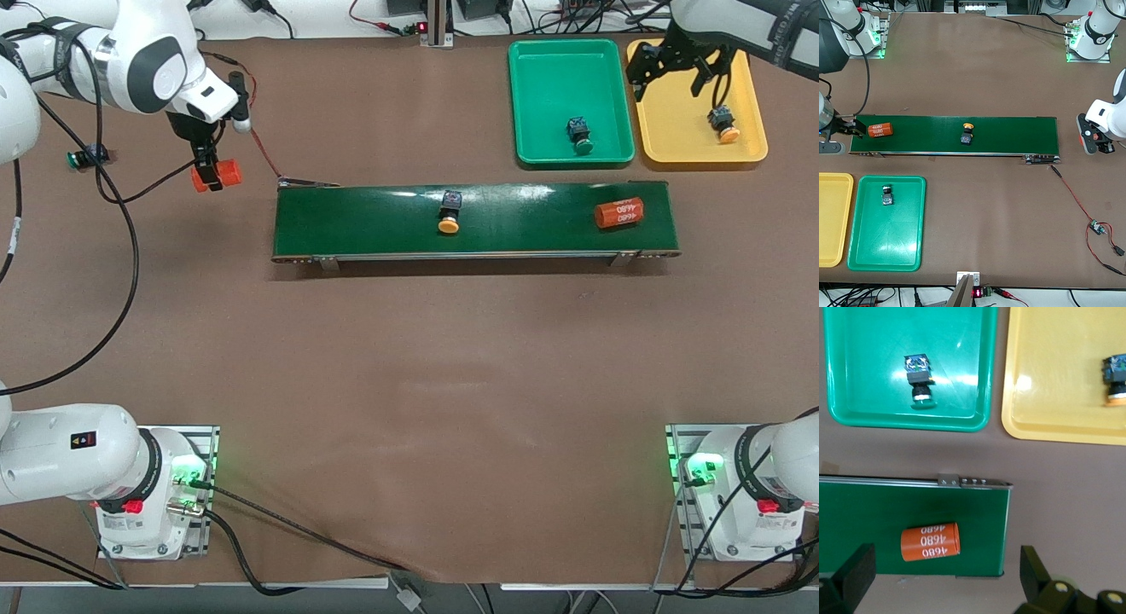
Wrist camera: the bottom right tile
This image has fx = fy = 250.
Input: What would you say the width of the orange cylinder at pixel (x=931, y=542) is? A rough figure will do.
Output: 48 mm.
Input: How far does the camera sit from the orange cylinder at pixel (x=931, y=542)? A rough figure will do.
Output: 363 mm.
